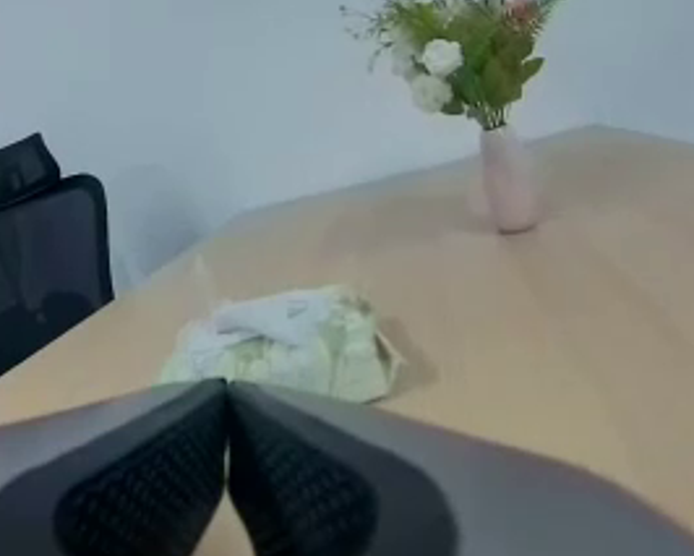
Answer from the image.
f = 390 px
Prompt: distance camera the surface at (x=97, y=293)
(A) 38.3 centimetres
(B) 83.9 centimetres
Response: (B) 83.9 centimetres

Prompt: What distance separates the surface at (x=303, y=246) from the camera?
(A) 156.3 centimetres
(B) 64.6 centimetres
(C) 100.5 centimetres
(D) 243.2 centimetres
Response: (B) 64.6 centimetres

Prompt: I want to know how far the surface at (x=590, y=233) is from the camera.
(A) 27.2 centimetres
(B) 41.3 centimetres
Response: (B) 41.3 centimetres

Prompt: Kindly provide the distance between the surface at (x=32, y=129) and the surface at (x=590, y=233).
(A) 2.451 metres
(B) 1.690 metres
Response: (B) 1.690 metres

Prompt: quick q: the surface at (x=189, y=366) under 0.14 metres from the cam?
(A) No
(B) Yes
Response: (A) No

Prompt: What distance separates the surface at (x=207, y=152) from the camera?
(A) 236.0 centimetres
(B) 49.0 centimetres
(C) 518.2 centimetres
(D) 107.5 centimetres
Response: (D) 107.5 centimetres

